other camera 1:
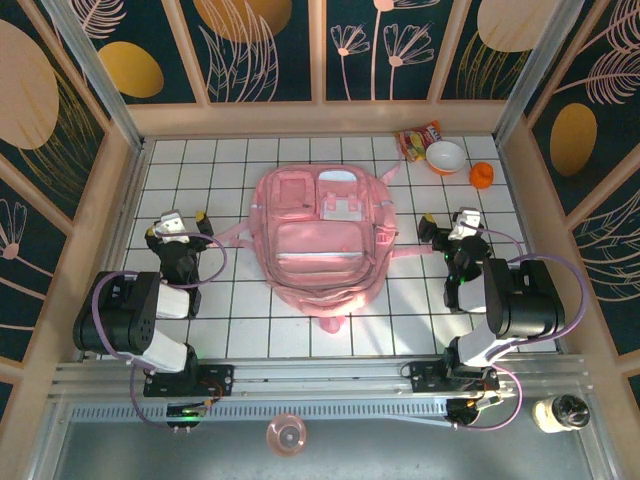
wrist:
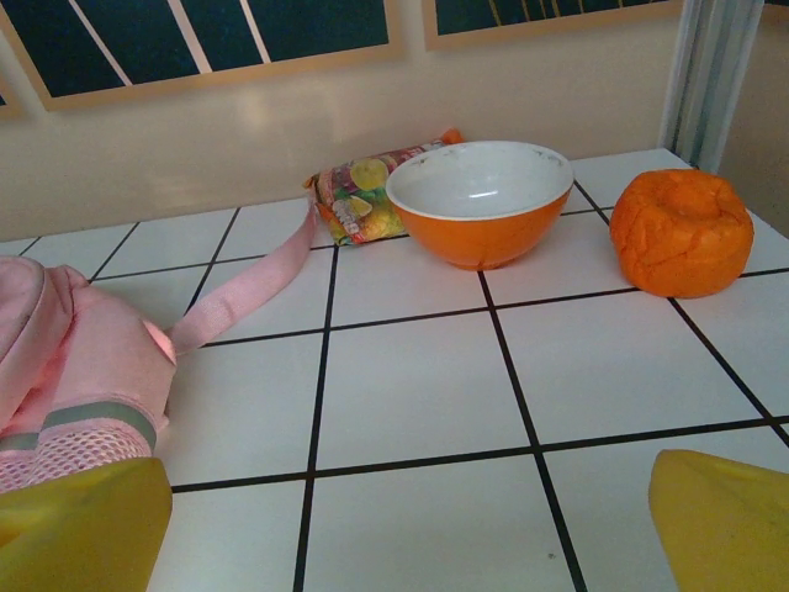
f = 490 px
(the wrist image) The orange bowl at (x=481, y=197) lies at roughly 34.5cm from the camera.
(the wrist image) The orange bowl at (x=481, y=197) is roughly 10.8cm across.
